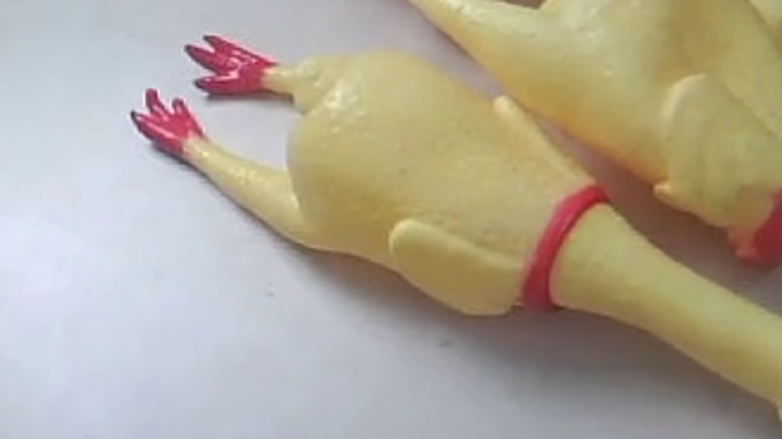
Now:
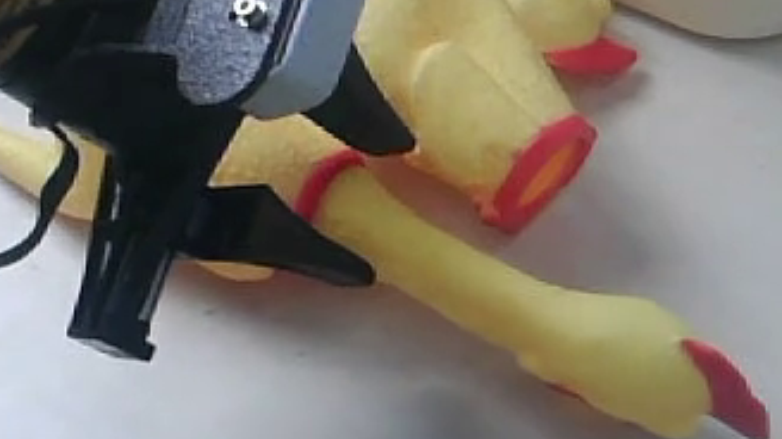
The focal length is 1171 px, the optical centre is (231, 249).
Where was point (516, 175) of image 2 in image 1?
[777, 217]
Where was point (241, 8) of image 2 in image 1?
moved
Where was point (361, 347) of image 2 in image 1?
[604, 384]
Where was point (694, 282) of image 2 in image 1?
out of view
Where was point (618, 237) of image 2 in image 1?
out of view
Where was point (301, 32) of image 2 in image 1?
moved
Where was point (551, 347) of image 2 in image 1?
out of view
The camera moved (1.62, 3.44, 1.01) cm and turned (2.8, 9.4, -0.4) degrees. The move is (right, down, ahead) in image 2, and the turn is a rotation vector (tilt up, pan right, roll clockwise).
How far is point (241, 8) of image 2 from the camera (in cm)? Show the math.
Match in image 1: it moved, so can't triangulate
Depth by eye ≈ 26.1 cm
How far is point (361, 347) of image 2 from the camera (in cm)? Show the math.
Match in image 1: (604, 384)
Lens distortion: small
Corrected for the turn = (604, 384) rotated by (-2.8, -9.4, 0.4) degrees = (402, 438)
Disparity in y = 438 - 347 = 91 px
Pixels from centre = 438 - 249 = 189 px
Depth = (focal length × move down - pixels from centre × move ahead) / disparity = (1171 × 3.44 - 189 × 1.01) / 91 = (4028.24 - 190.89) / 91 = 3837.35 / 91 = 42.2 cm
